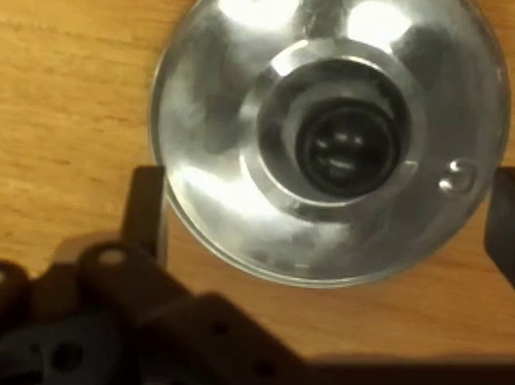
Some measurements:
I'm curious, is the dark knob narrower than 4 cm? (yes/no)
Yes
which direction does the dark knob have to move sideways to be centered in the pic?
left
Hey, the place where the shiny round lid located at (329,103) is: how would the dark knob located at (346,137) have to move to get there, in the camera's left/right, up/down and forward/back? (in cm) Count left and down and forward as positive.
0.4, -0.8, 0.2
